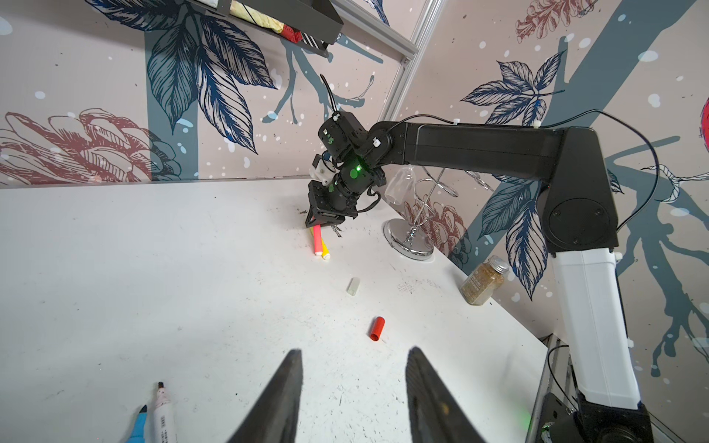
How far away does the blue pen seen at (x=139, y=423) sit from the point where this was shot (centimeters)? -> About 23.4 cm
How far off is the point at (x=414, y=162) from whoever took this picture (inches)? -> About 14.2 in
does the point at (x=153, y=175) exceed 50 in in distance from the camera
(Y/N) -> N
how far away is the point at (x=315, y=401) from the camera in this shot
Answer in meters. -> About 0.314 m
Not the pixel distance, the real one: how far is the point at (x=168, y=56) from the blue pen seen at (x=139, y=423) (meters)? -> About 0.516 m
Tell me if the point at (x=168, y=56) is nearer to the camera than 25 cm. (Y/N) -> N
